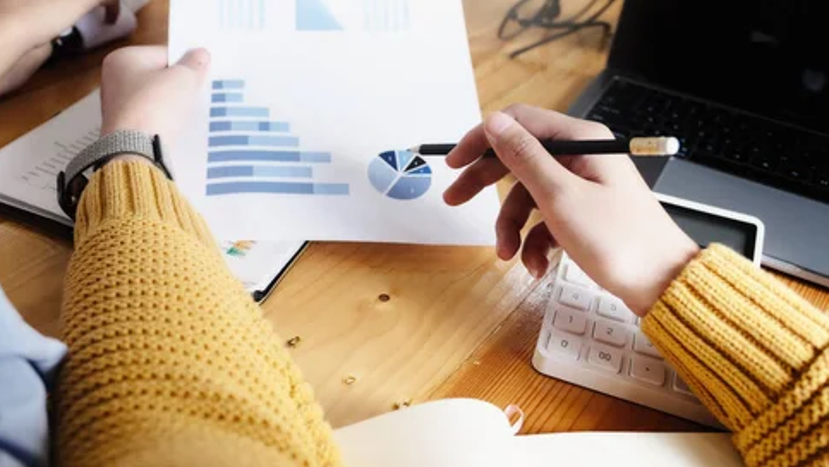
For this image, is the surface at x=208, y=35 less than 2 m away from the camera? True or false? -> true
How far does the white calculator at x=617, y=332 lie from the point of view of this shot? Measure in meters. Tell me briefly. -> The white calculator at x=617, y=332 sits 0.727 m from the camera.
